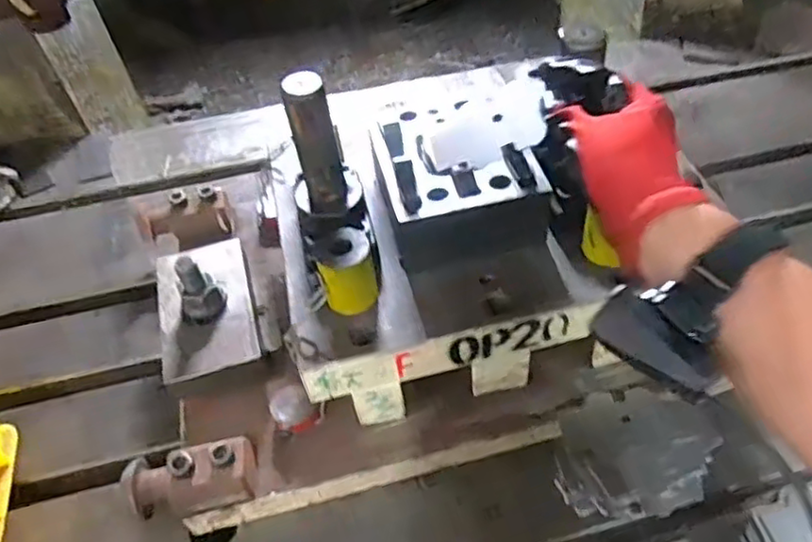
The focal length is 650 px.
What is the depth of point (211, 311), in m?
0.543
